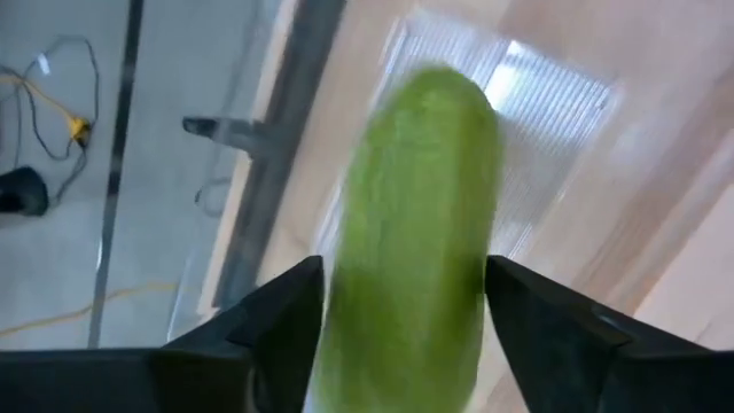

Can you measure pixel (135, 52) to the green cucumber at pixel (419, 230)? 176.4 cm
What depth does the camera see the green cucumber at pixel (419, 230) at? 9.4 cm
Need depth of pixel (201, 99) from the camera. 136.8 cm
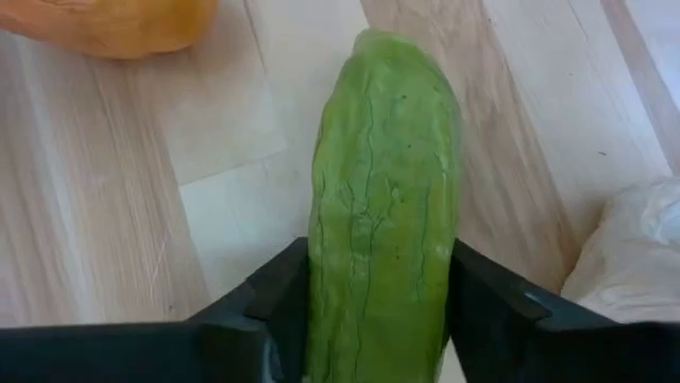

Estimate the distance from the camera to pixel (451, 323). 9.0 cm
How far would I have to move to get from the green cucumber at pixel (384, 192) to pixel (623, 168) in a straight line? 10.5 cm
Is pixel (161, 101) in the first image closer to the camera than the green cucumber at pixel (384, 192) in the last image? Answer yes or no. no
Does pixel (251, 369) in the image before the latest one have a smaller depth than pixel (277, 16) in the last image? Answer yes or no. yes
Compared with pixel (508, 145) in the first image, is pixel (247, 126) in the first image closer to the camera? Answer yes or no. no
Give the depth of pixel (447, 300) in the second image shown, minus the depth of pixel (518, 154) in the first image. -11.4 cm
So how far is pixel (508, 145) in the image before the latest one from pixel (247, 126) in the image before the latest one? 16.3 cm
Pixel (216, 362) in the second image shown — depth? 4.2 cm
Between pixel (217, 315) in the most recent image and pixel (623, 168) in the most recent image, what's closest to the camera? pixel (217, 315) in the most recent image
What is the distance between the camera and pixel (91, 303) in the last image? 12.4 cm
